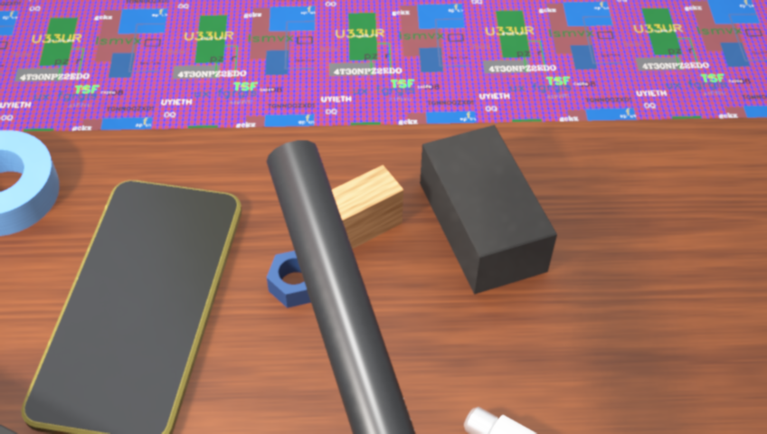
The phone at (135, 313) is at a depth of 51.9 cm.
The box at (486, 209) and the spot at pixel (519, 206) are 1.8 cm apart.
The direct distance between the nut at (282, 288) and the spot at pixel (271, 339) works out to 2.6 cm.
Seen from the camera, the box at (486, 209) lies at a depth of 52.6 cm.
